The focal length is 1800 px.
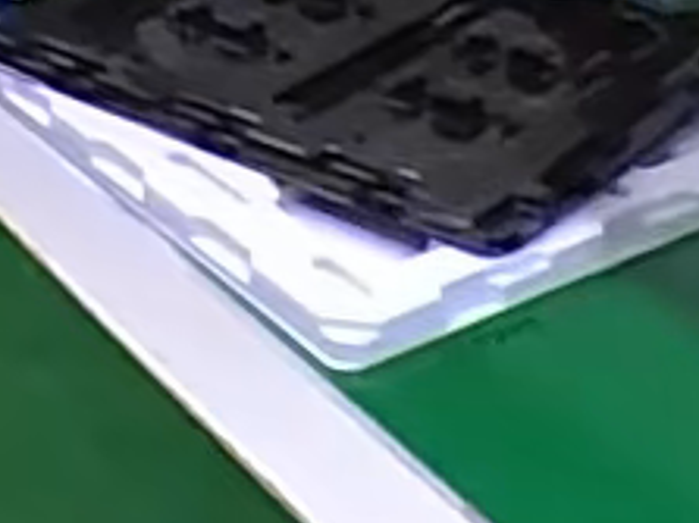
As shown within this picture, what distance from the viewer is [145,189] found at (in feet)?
2.18

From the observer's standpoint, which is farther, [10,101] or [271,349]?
[10,101]

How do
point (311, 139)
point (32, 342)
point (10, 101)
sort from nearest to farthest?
point (32, 342) → point (311, 139) → point (10, 101)

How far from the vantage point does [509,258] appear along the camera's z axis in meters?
0.61

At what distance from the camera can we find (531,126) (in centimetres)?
68.2

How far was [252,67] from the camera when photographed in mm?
733

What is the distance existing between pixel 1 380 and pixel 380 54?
0.24 meters

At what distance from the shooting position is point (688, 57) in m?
0.71

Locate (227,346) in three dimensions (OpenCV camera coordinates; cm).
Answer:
(-4.0, 2.8, 59.3)

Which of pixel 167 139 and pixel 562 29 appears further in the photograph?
pixel 562 29

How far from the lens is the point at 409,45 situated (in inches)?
28.62

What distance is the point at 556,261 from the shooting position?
61.6cm

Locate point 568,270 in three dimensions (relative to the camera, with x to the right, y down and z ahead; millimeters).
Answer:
(76, 3, 618)

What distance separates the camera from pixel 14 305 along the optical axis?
60.8 centimetres

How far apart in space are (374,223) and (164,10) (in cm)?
17.7

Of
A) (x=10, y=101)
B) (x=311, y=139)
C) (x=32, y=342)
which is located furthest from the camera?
(x=10, y=101)

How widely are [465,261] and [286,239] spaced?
0.06 metres

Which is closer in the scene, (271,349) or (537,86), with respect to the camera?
(271,349)

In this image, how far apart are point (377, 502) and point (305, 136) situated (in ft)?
0.58

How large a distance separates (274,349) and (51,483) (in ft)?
0.31

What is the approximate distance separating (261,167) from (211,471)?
0.512 feet

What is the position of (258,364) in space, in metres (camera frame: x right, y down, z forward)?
(-0.029, 0.033, 0.583)

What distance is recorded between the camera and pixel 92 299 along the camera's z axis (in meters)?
0.62
